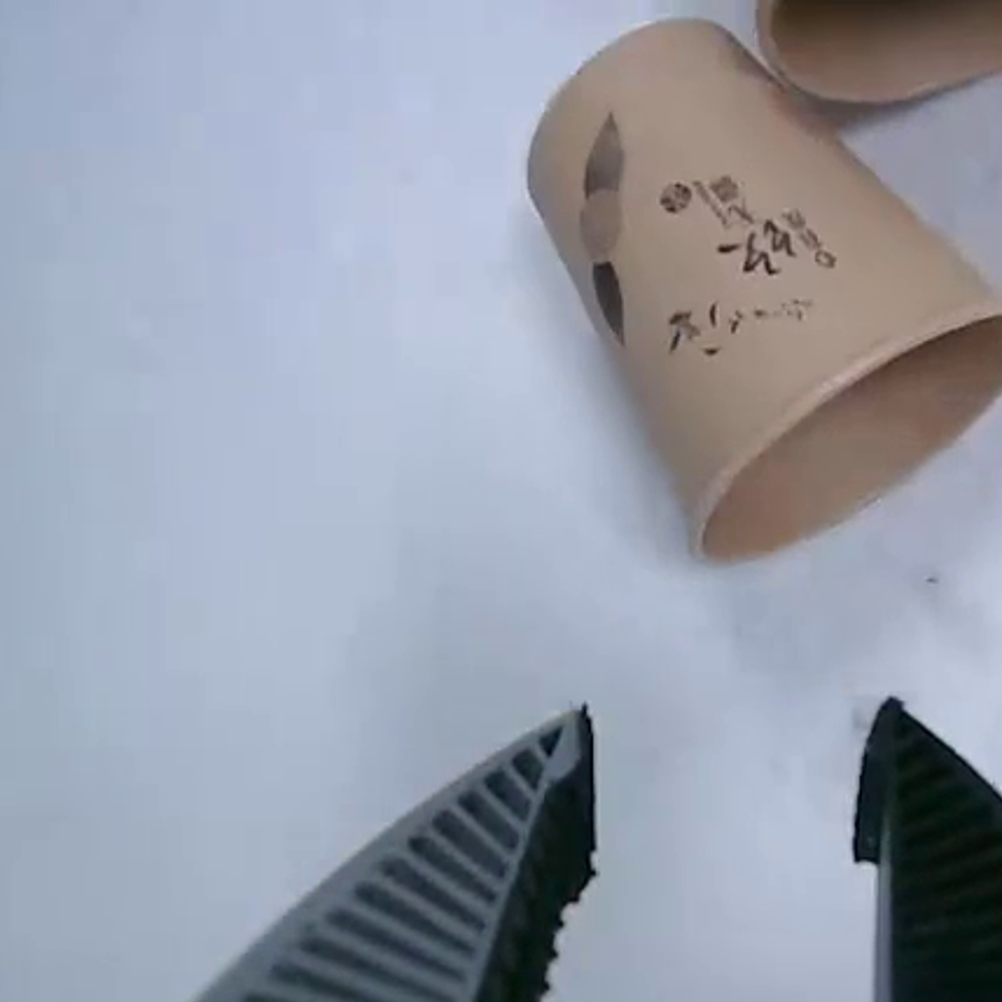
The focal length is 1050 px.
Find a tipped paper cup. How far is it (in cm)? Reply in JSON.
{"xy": [774, 295], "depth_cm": 17.0}
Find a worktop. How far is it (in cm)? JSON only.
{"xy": [190, 468], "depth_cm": 34.4}
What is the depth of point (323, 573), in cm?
32.0
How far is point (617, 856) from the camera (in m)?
0.28
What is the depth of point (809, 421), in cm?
23.4
